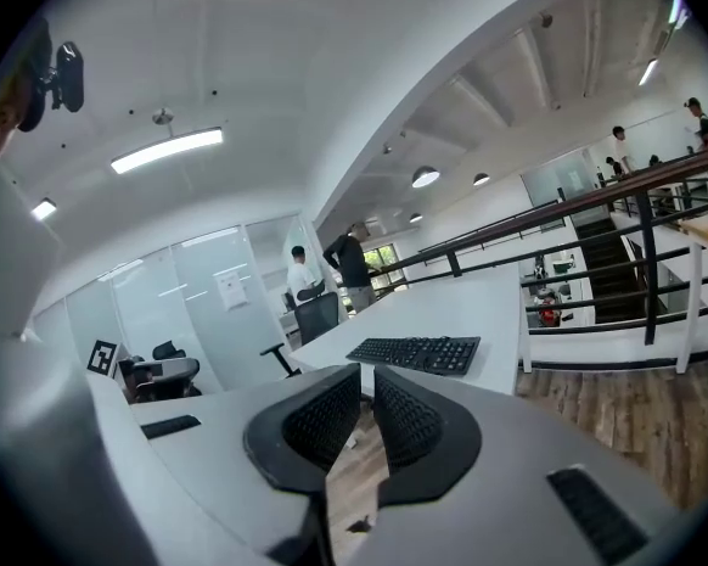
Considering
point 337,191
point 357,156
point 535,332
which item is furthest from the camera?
point 337,191

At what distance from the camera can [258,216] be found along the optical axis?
8.238ft

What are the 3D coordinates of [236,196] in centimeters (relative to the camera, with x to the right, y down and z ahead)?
(-177.8, -127.1, 236.4)

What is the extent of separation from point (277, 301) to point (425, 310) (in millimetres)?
2316

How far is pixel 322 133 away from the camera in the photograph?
73.06 inches

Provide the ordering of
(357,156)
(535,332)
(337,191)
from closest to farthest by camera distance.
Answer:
(535,332) → (357,156) → (337,191)

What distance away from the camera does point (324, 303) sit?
165.3 centimetres

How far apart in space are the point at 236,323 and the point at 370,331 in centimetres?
223.5

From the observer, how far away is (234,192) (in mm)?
2344

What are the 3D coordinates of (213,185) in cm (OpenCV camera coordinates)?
(-212.2, -141.9, 219.5)

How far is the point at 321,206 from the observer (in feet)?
8.207

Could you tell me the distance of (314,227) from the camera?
299.1 cm

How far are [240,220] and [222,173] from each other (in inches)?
32.29

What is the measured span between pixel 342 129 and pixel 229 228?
78.12 inches

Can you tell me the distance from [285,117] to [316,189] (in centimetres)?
107.8

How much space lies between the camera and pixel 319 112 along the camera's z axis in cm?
172.4

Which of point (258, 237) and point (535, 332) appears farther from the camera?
point (258, 237)

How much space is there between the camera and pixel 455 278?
3.932ft

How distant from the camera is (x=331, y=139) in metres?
1.773

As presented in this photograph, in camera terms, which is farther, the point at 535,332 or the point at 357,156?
the point at 357,156

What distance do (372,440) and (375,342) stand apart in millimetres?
861

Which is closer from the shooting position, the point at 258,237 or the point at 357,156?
the point at 357,156

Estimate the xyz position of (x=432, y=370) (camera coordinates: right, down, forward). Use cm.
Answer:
(17.1, 19.6, 36.5)
